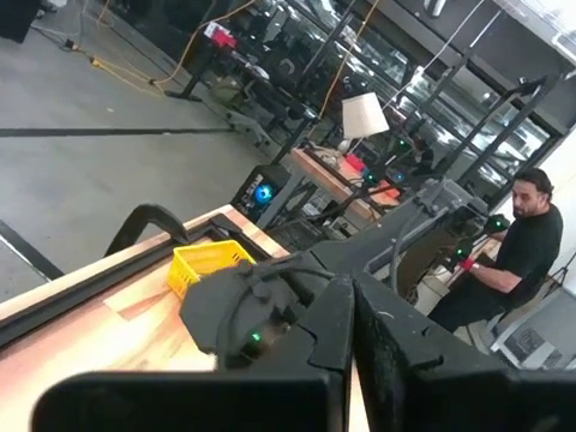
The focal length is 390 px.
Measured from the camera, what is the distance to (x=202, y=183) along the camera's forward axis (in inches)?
133.21

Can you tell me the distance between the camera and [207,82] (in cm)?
486.5

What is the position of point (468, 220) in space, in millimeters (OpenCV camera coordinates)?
(230, 5, 478)

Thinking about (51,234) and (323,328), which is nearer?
(323,328)

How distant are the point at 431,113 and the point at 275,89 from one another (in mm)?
1766

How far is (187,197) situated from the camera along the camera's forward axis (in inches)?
119.51

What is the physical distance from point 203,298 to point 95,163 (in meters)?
2.669

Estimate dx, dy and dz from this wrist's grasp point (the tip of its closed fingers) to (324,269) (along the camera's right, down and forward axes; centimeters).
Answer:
(1.8, 3.2, 27.2)

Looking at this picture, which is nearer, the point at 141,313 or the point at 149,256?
the point at 141,313

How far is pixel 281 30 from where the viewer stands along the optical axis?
4374mm

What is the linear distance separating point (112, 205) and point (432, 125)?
3.327m

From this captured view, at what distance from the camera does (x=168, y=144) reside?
11.873 ft

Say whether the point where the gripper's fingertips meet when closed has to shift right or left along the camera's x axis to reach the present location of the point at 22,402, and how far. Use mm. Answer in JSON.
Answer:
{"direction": "left", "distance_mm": 249}

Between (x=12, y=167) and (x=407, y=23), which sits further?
(x=407, y=23)

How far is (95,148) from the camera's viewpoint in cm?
280.5

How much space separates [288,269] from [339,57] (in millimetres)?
4353

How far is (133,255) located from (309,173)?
1470 millimetres

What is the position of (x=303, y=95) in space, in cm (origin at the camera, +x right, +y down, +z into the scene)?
(17.8, -136.6, 442.1)

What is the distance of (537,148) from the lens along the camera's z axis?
3.952 m

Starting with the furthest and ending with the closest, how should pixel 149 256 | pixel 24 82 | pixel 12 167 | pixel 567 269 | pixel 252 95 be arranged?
pixel 252 95 → pixel 567 269 → pixel 24 82 → pixel 12 167 → pixel 149 256

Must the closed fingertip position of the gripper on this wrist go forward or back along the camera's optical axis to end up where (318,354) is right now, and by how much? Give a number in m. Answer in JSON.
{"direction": "back", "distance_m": 0.047}

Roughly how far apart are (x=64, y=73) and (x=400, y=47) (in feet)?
10.751

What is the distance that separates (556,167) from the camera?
12.212ft

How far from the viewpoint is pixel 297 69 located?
438.9 centimetres

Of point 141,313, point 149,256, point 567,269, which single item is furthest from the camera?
point 567,269

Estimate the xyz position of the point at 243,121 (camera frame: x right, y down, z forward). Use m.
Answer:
(-0.548, -1.168, 4.899)

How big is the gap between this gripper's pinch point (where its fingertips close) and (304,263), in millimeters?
272
